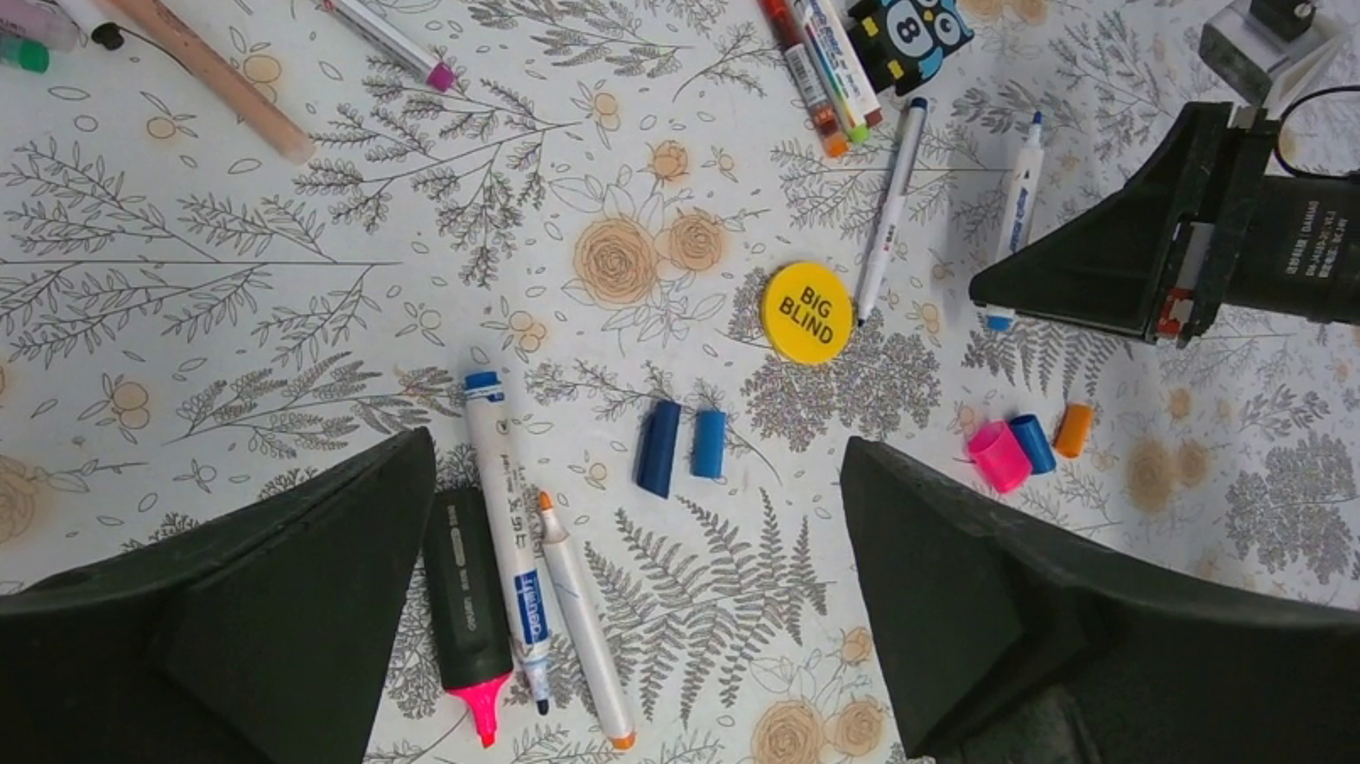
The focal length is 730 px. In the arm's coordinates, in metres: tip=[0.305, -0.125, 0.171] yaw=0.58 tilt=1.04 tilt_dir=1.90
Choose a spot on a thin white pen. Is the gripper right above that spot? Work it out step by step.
Thin white pen: at (561, 556)
Going straight down, the gripper lands at: (497, 453)
Error right in the image ~ 0.028 m
Error up in the image ~ -0.041 m
Image right, in the arm's axes = (cos(yaw), sin(yaw)) = (cos(0.58), sin(0.58)) = (0.836, 0.548)
Image up, in the arm's axes = (-sin(yaw), cos(yaw)) = (-0.548, 0.836)
Move = error right * image right + error up * image up = 0.028 * (0.836, 0.548) + (-0.041) * (-0.548, 0.836) = (0.046, -0.019) m
Target = tip + move = (0.305, -0.125) + (0.046, -0.019) = (0.351, -0.144) m
Length of the move = sqrt(0.046**2 + (-0.019)**2) = 0.050 m
Lined up (within 0.02 m)? 0.050 >= 0.02, so no
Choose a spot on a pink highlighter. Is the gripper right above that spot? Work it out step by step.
Pink highlighter: at (462, 570)
Going straight down, the gripper lands at: (497, 453)
Error right in the image ~ -0.012 m
Error up in the image ~ -0.044 m
Image right, in the arm's axes = (cos(yaw), sin(yaw)) = (cos(0.58), sin(0.58)) = (0.836, 0.548)
Image up, in the arm's axes = (-sin(yaw), cos(yaw)) = (-0.548, 0.836)
Move = error right * image right + error up * image up = -0.012 * (0.836, 0.548) + (-0.044) * (-0.548, 0.836) = (0.014, -0.043) m
Target = tip + move = (0.305, -0.125) + (0.014, -0.043) = (0.319, -0.168) m
Length of the move = sqrt(0.014**2 + (-0.043)**2) = 0.045 m
Lined up (within 0.02 m)? 0.045 >= 0.02, so no
